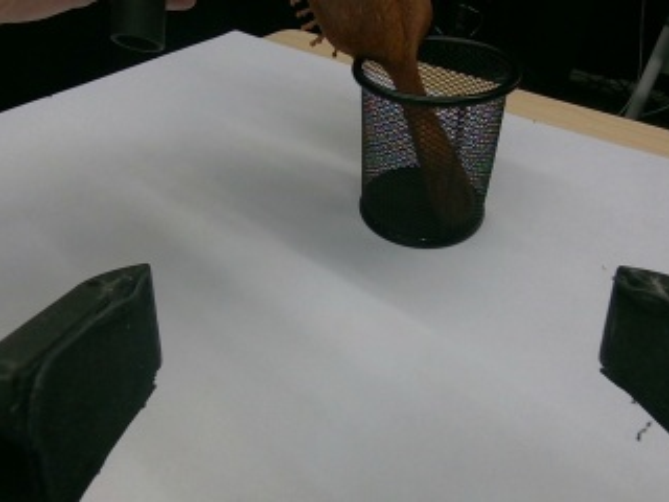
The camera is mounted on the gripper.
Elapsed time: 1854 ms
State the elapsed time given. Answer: 1854 ms
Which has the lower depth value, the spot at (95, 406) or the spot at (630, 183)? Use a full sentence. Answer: Between the spot at (95, 406) and the spot at (630, 183), the one closer to the camera is the spot at (95, 406).
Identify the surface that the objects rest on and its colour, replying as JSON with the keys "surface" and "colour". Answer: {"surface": "flat tabletop covering", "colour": "white"}
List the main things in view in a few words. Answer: Mesh cup, wooden brush, gripper fingers, dark cylindrical object, part of a hand
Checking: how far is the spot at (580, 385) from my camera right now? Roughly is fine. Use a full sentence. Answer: The spot at (580, 385) is at a depth of 21 cm.
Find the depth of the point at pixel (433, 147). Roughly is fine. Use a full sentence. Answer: The distance between the lens and the point at pixel (433, 147) is 23 cm.
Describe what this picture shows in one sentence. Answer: A brown wooden hairbrush stands handle-down in a black mesh cup on a white surface, with dark gripper fingers at the left and right edges.
